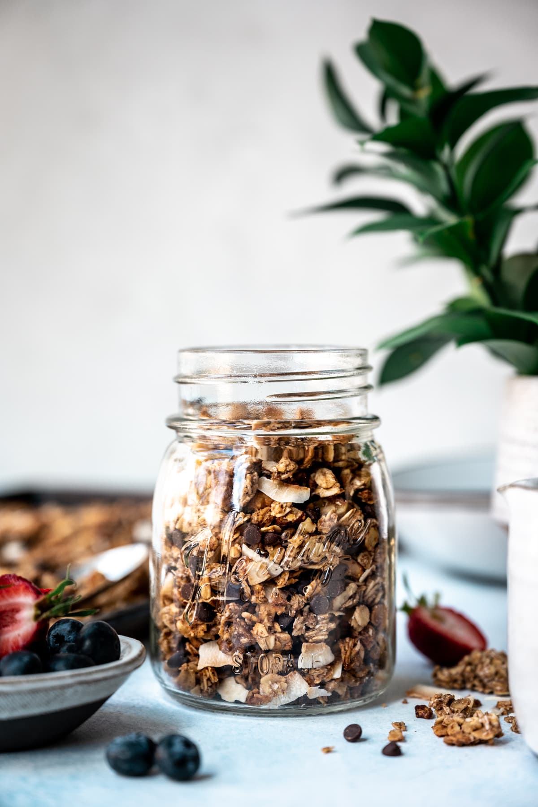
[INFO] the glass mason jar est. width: 83 millimetres
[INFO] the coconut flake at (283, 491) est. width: 6 millimetres
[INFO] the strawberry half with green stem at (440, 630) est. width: 21 millimetres
